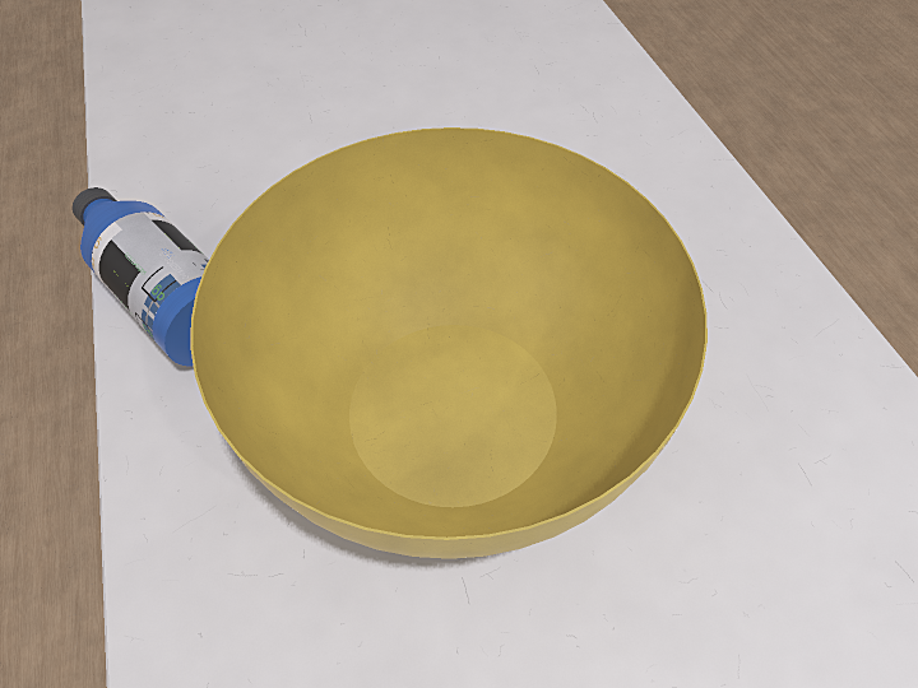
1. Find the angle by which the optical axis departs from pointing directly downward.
35 degrees.
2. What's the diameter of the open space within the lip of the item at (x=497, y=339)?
25.3 cm.
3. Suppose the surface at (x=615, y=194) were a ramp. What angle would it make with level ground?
87 degrees.
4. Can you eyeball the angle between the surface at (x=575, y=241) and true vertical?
24 degrees.
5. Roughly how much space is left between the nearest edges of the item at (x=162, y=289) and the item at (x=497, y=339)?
4.1 cm.
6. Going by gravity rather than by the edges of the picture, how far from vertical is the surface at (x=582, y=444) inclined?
42 degrees.
